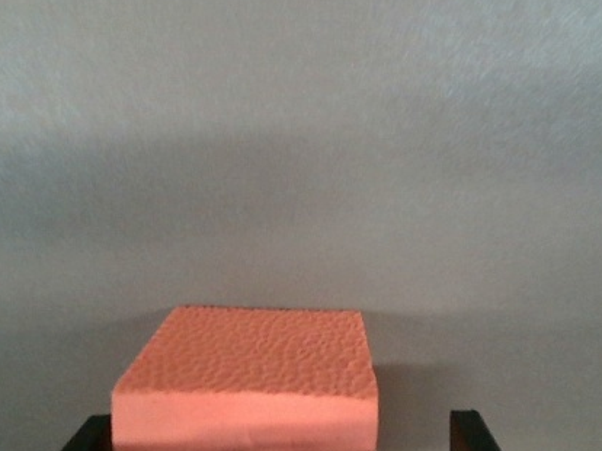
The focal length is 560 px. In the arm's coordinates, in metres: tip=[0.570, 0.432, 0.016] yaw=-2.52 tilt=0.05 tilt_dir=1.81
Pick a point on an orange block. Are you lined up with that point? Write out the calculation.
Orange block: pixel (247, 406)
Going straight down, the gripper lands at: (286, 421)
Gap right in the image: about -0.005 m
Gap up in the image: about 0.023 m
Image right, in the arm's axes = (cos(yaw), sin(yaw)) = (cos(-2.52), sin(-2.52)) = (-0.813, -0.582)
Image up, in the arm's axes = (-sin(yaw), cos(yaw)) = (0.582, -0.813)
Move = gap right * image right + gap up * image up = -0.005 * (-0.813, -0.582) + 0.023 * (0.582, -0.813) = (0.017, -0.016) m
Goal = tip + move = (0.570, 0.432) + (0.017, -0.016) = (0.587, 0.416) m
Distance to move = sqrt(0.017^2 + (-0.016)^2) = 0.023 m
Lined up (within 0.02 m)? 0.023 >= 0.02, so no
